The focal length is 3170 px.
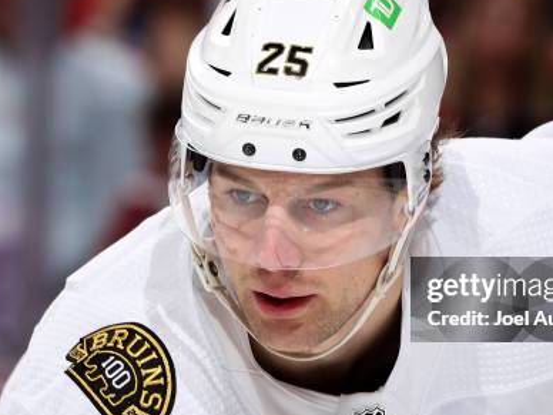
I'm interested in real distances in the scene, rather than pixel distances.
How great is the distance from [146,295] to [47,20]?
431cm

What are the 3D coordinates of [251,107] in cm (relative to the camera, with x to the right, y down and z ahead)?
(-3, -12, 388)

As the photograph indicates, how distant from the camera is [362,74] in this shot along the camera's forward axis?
3.95m

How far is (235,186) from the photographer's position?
3.99 m

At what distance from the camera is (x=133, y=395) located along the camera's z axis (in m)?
3.97

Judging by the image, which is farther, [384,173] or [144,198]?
[144,198]

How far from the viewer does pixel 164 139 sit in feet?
27.4

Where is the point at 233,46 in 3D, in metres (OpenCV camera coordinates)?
(-0.05, -0.20, 4.00)

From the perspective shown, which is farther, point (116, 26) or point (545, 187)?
point (116, 26)

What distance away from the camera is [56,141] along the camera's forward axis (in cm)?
845

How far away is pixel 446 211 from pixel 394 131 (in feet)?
1.65

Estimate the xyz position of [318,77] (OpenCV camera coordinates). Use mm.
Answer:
(52, -159, 3888)

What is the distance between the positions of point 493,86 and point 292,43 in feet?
12.5

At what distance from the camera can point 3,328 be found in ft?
26.9

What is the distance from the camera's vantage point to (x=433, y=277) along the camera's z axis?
435 centimetres

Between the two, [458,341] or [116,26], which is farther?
[116,26]

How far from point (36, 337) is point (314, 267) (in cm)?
38

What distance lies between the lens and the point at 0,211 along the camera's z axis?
330 inches

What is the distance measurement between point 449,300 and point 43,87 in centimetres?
421

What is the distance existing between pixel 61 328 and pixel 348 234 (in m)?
0.39

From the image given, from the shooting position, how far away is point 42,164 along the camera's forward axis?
8.39 metres
